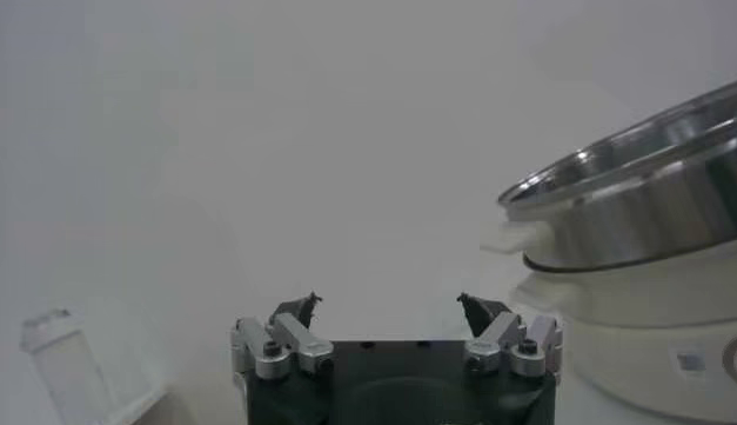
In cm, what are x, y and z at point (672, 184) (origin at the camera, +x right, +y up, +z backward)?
(20.4, 1.9, -25.7)

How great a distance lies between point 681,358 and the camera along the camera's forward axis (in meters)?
0.288

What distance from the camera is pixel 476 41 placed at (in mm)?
678

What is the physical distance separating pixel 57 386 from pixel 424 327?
587 millimetres

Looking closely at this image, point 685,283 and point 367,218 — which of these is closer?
point 685,283

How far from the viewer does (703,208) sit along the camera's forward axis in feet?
0.822

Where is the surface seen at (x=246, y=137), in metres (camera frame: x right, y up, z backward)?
(-0.202, 0.124, -0.638)

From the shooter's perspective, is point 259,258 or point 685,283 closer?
point 685,283

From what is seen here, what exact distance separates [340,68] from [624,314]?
53.2 centimetres

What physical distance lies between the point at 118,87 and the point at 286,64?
267 millimetres

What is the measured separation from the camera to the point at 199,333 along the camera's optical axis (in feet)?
2.154

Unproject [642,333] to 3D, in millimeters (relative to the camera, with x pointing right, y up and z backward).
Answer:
(216, -95, -302)

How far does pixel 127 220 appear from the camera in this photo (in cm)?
62.8

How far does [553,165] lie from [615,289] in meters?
0.225

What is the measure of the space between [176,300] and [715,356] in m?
0.684

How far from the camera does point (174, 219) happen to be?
63.6 cm

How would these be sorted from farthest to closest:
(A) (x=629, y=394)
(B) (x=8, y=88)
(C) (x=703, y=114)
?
(B) (x=8, y=88) > (C) (x=703, y=114) > (A) (x=629, y=394)

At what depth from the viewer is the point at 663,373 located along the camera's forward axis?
301 mm

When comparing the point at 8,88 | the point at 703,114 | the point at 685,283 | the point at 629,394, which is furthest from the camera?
the point at 8,88

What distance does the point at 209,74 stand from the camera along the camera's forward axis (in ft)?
2.044

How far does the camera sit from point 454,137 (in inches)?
26.70

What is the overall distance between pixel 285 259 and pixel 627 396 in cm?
49.9

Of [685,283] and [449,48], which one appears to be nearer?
[685,283]
